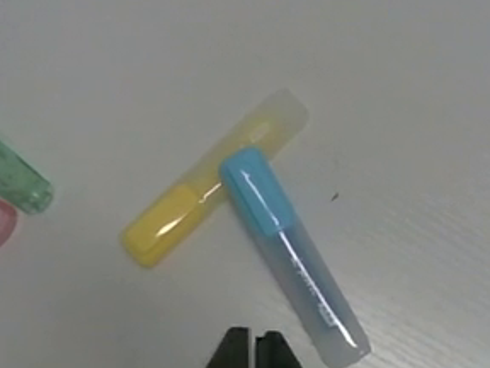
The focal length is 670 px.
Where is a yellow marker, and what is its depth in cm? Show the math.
Pixel: (269, 128)
Endpoints: (131, 255), (296, 101)
Size in the image = √((296 - 131)² + (255 - 101)²) = 226 px
Actual size ≈ 11.9 cm
Distance from the camera = focal length · actual size / size in the image = 670 · 11.9 / 226 = 35.3 cm
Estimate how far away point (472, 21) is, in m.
0.36
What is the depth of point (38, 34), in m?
0.38
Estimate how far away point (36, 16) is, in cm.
37.7
